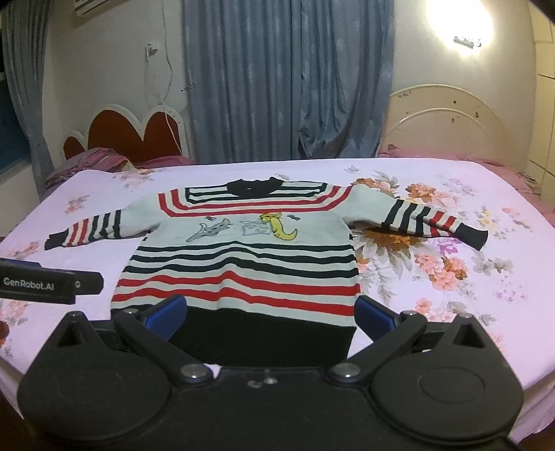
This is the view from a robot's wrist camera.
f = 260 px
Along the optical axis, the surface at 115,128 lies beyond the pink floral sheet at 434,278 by 4.4 feet.
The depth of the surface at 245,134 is 5.7 feet.
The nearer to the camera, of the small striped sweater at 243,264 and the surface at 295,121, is the small striped sweater at 243,264.
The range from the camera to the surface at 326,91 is 4.9 feet.
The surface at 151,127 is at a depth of 5.6 feet.
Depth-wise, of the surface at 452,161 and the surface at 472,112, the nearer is the surface at 452,161.
